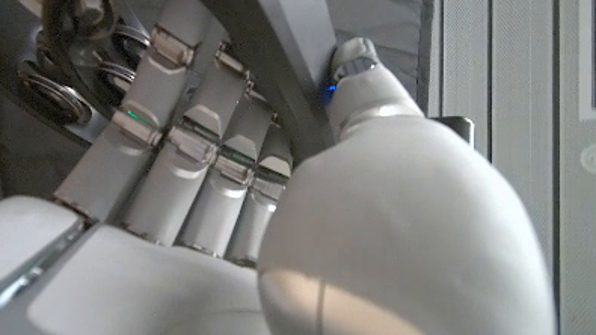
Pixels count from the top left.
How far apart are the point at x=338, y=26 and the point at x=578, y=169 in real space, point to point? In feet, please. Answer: About 3.3 ft.
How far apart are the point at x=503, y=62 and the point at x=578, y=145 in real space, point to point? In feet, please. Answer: About 1.1 ft.
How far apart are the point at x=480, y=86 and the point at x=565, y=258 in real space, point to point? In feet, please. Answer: About 2.0 ft.
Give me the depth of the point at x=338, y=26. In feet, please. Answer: Depth: 2.1 ft.
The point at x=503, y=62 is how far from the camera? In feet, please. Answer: About 4.5 ft.
